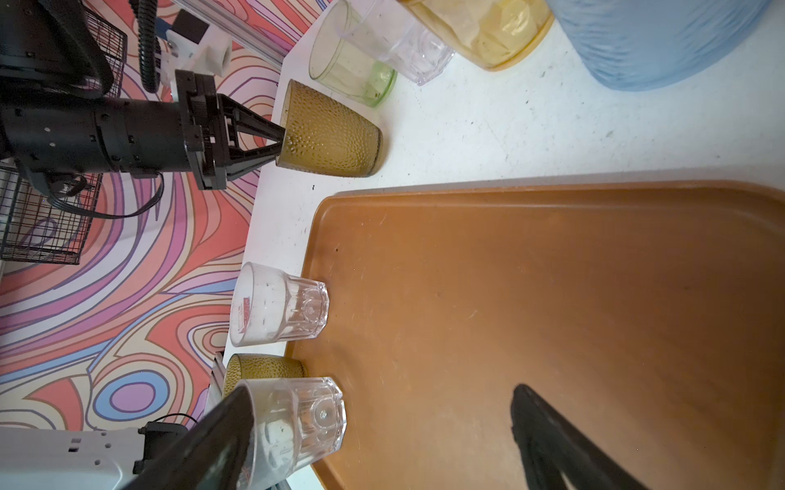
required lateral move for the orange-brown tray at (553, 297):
Right
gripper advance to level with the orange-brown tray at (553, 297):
6.3 centimeters
